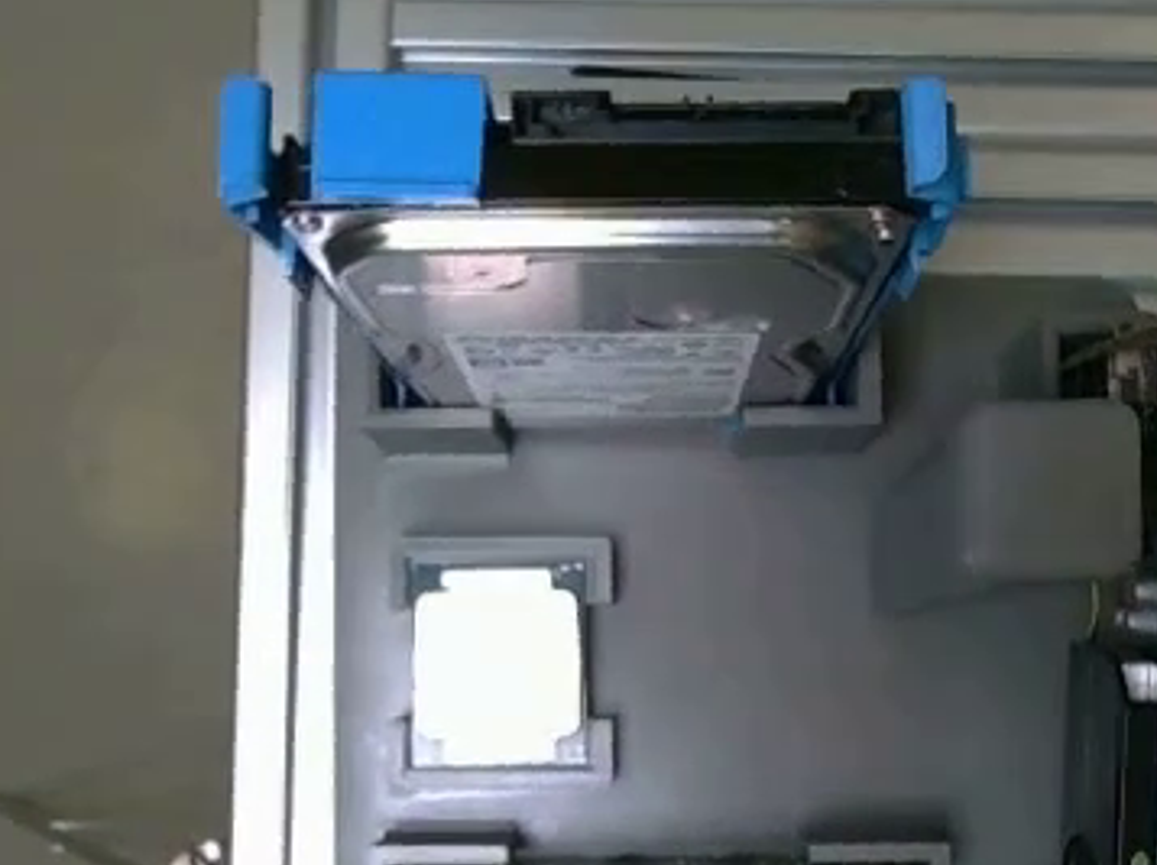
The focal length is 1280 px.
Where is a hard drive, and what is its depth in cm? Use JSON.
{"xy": [581, 257], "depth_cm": 20.3}
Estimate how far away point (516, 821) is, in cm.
33.5
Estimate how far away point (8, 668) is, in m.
1.19
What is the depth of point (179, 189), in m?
1.20
